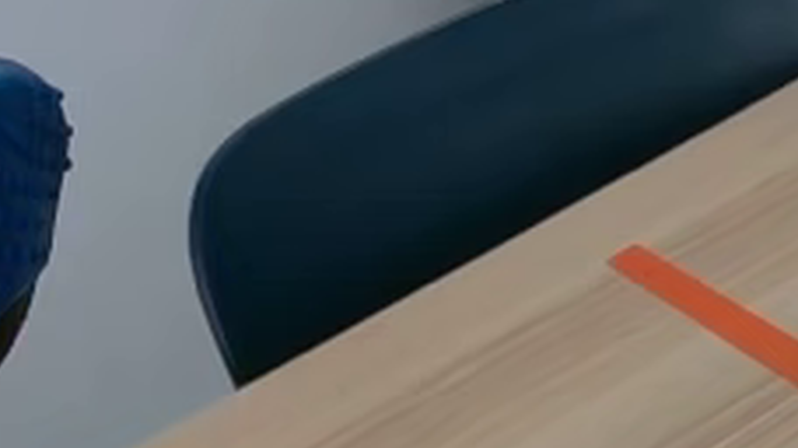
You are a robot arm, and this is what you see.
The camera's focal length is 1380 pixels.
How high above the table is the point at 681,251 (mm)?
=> 0mm
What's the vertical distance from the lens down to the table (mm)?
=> 345mm
